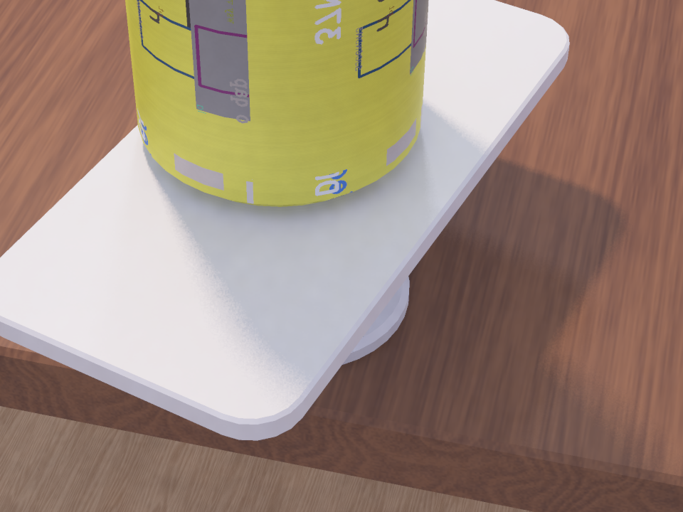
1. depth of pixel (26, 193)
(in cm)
52.5 centimetres.
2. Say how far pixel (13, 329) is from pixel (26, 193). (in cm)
13.5 centimetres.
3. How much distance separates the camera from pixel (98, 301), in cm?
40.4 centimetres.
